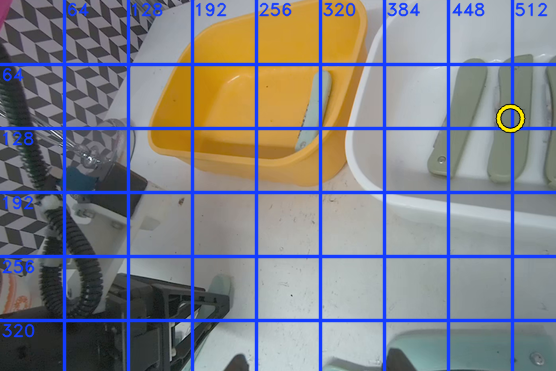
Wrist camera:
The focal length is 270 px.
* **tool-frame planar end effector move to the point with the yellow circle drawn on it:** 15.8 centimetres to the right / 5.7 centimetres up.
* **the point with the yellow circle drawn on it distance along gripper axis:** 15.1 centimetres.
